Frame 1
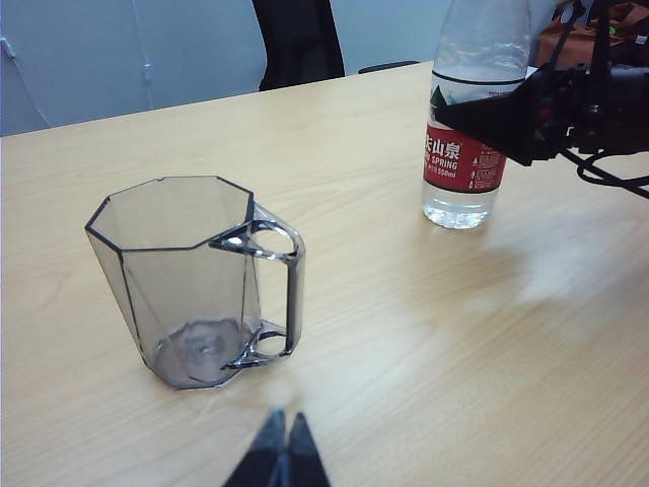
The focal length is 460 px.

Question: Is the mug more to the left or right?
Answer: Left.

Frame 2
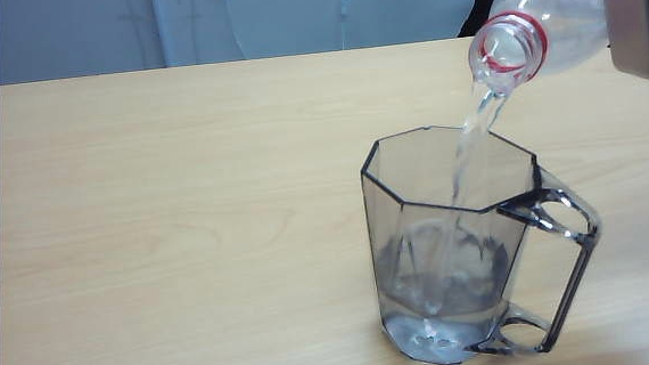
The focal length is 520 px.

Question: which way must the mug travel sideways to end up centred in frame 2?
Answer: Left.

